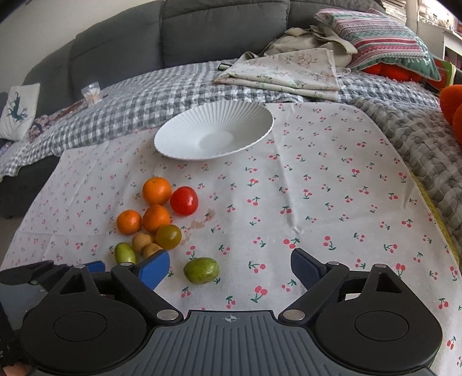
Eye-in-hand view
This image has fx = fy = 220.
For my depth test, please say which of the dark sofa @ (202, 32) and the white ribbed plate is the farther object. dark sofa
How wide is the lone green fruit where the fingers would close on it (centimeters)? No need to be exact. Leave out the unit. 4
What's the camera depth reading for the lone green fruit (centimeters)? No need to be exact. Leave out the unit. 20
